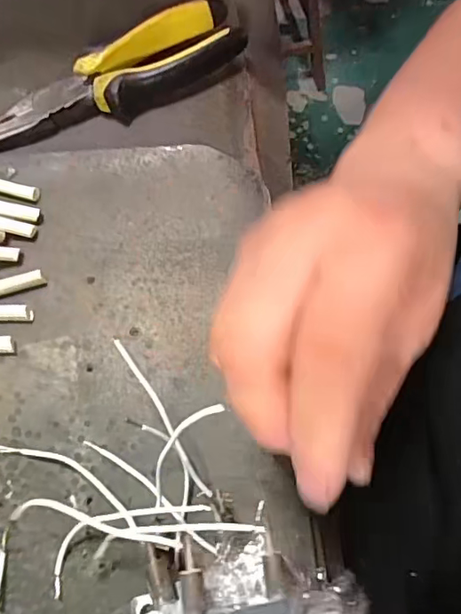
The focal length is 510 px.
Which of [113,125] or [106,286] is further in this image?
[113,125]

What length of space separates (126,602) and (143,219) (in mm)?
187

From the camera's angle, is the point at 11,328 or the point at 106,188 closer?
the point at 11,328

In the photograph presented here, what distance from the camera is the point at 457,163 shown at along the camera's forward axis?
19.7cm

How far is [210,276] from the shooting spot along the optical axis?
0.906 feet

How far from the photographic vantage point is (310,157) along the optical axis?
1285 mm

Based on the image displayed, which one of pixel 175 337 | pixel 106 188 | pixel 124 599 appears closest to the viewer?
pixel 124 599

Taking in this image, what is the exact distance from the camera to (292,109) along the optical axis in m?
1.31

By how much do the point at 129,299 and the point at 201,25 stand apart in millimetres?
189

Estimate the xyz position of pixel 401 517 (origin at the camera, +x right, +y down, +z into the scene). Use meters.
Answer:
(0.097, 0.118, 0.279)

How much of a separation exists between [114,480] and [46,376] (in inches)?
2.39

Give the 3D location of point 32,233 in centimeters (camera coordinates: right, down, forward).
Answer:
(-10.7, -4.1, 28.8)

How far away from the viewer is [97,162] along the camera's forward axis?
30.4cm

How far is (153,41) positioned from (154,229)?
0.13 metres

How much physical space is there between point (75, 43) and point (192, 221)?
172 millimetres

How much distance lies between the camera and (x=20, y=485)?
0.776 feet

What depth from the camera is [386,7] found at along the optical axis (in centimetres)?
148.5

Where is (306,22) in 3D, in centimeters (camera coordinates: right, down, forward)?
(21.3, -78.7, 136.6)

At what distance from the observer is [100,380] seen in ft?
0.84

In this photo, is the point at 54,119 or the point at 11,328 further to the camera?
the point at 54,119

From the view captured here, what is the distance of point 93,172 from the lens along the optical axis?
0.991 ft

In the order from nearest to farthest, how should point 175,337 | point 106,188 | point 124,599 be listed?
point 124,599
point 175,337
point 106,188

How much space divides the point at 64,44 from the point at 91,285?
18.8 cm
